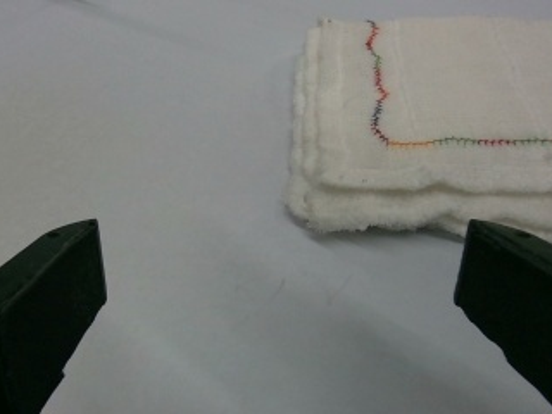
What's the z-distance of the towel at column 457, row 130 from the camera? Give it in m. Number only. 0.169
What's the z-distance of the spot at column 232, row 311 from the camera? Give it in m. Number only. 0.140
What's the z-distance of the spot at column 73, row 245 from the camera? Give it in m. Number only. 0.076
What's the z-distance of the spot at column 476, row 61 from the camera? Give it in m. Number only. 0.196
What's the z-distance of the spot at column 26, row 199 from the camera? Give it in m. Number only. 0.178
What's the z-distance of the spot at column 454, row 325 from the camera? Give it in m. Number only. 0.134
depth from camera for the spot at column 347, row 314
Give it in m. Number only. 0.138
